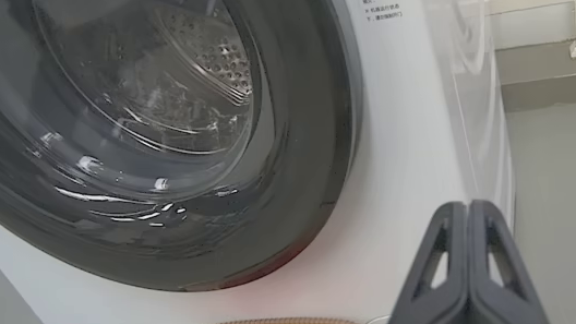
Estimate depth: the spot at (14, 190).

The spot at (14, 190) sits about 64.8 cm away.

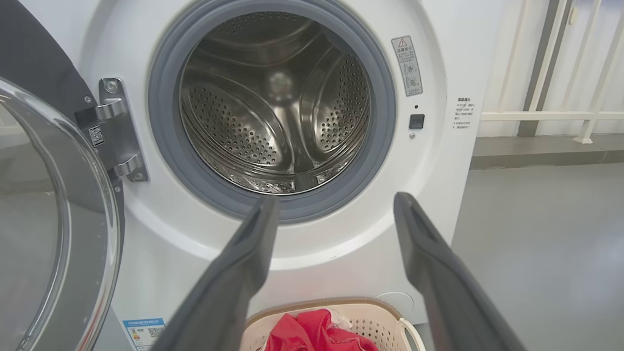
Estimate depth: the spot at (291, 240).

The spot at (291, 240) sits about 51.4 cm away.

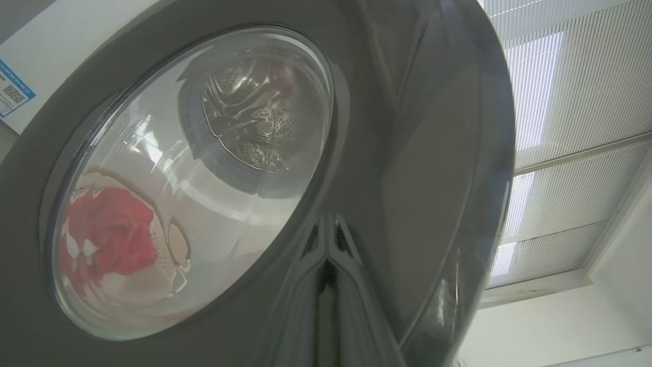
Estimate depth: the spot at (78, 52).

The spot at (78, 52) sits about 35.4 cm away.

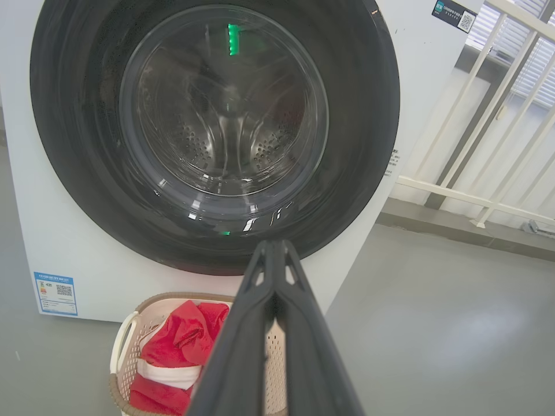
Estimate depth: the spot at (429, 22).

The spot at (429, 22) sits about 39.4 cm away.

